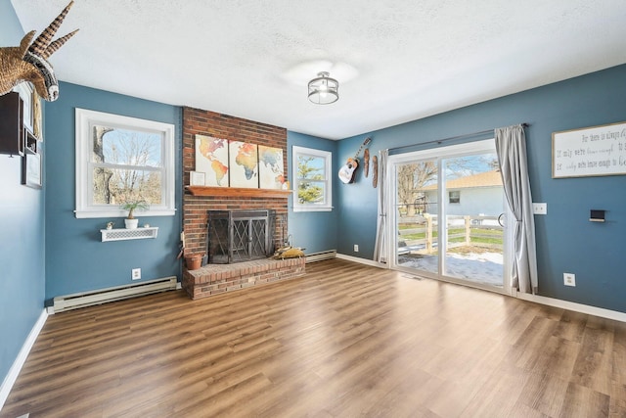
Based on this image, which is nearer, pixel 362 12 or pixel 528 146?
pixel 362 12

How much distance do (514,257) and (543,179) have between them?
3.20 feet

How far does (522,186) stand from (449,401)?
8.85 feet

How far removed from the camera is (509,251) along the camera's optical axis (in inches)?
131

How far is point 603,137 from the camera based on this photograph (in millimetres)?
2666

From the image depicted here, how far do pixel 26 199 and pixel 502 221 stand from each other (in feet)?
16.3

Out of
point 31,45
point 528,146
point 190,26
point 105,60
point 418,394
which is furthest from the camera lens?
point 528,146

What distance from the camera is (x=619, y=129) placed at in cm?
259

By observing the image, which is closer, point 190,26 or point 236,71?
point 190,26

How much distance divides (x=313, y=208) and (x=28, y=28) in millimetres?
4086

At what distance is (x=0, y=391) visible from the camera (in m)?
1.52

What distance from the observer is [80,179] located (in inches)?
118

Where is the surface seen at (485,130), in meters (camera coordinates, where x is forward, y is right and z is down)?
(3.49, 2.28, -1.04)

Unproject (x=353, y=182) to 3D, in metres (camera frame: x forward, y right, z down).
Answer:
(5.27, 0.81, -0.53)

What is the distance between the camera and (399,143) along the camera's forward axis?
4496 mm

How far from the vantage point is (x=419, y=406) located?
1.51 m

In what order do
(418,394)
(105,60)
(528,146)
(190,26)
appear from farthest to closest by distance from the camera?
(528,146)
(105,60)
(190,26)
(418,394)

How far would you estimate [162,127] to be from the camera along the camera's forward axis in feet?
11.6

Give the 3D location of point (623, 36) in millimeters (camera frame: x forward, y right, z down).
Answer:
(2154, 2533, -1404)

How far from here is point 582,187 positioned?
9.21 feet

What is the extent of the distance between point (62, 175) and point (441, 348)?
415cm

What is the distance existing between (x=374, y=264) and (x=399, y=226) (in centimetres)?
85

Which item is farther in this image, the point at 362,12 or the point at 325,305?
the point at 325,305
